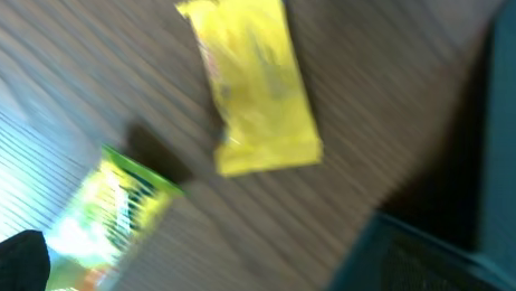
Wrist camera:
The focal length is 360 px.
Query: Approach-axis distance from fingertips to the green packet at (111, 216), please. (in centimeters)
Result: The green packet at (111, 216): 8.5 centimeters.
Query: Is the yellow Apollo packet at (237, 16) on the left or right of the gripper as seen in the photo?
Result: Confirmed: right.
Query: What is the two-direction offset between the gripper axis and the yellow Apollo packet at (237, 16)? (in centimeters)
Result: Move the gripper 1.4 centimeters right and 3.8 centimeters up.
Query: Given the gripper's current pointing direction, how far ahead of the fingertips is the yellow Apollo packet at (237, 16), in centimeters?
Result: 13.1 centimeters from the fingertips.
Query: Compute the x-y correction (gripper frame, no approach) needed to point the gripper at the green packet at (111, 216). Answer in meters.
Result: To center the green packet at (111, 216) on the tool axis, the gripper moves 0.054 meters left and 0.061 meters down.
